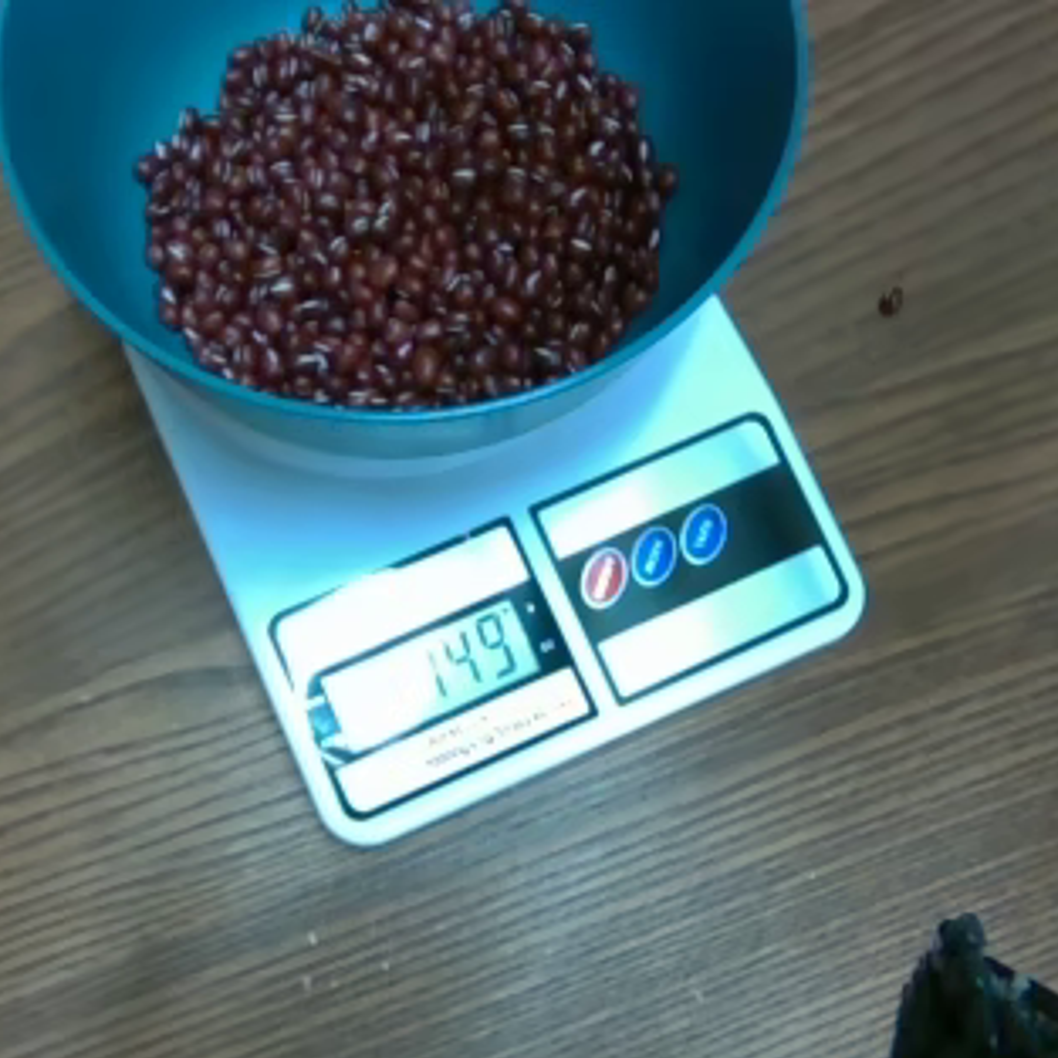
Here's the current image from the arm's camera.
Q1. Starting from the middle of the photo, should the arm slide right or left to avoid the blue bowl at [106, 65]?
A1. right

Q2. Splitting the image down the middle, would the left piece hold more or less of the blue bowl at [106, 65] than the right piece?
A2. more

